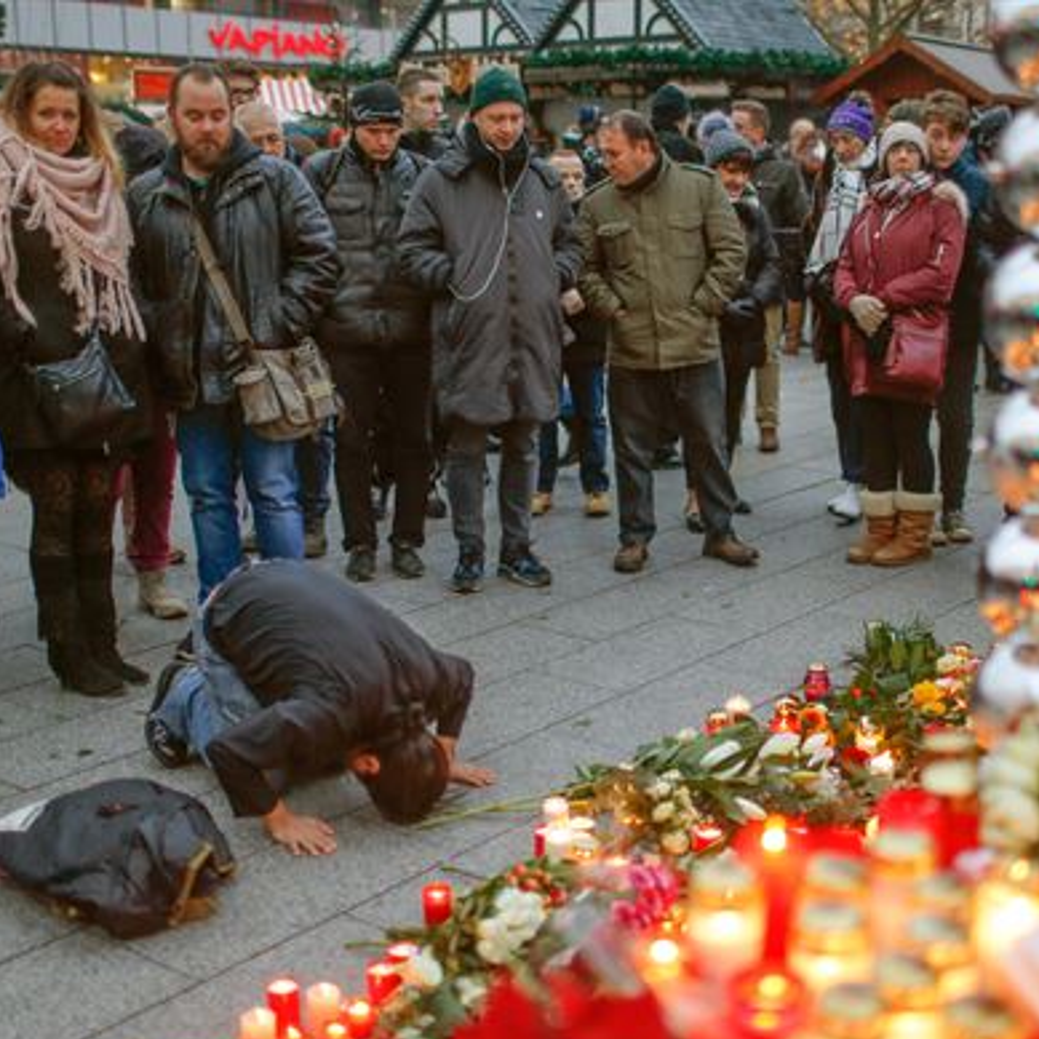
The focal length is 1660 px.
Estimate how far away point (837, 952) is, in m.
2.207
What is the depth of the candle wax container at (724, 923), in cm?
236.9
